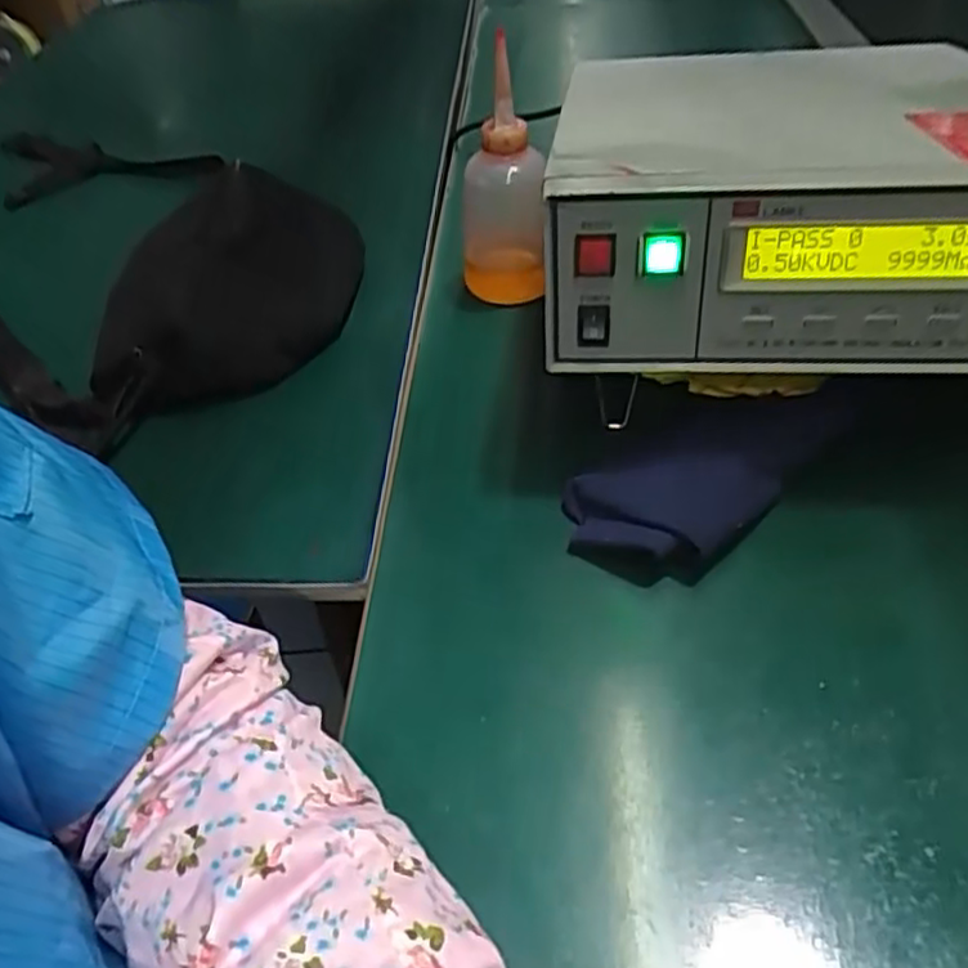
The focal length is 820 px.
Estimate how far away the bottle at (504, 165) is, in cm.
55.5
